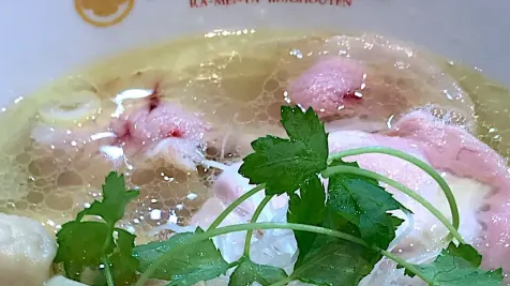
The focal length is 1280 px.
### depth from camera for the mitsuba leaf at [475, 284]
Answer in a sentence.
From where the picture was taken, the mitsuba leaf at [475, 284] is about 25.4 centimeters away.

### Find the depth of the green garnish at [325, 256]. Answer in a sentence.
The camera's distance to the green garnish at [325, 256] comes out to 25.5 centimeters.

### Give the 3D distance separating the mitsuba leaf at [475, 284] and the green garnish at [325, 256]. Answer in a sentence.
The distance of the mitsuba leaf at [475, 284] from the green garnish at [325, 256] is about 3.0 centimeters.

